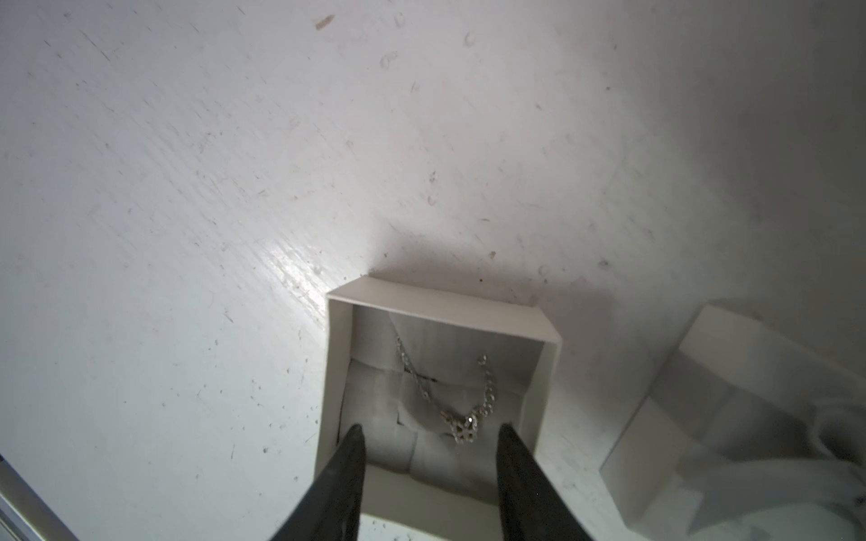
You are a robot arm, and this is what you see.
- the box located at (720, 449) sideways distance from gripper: right 3.4 in
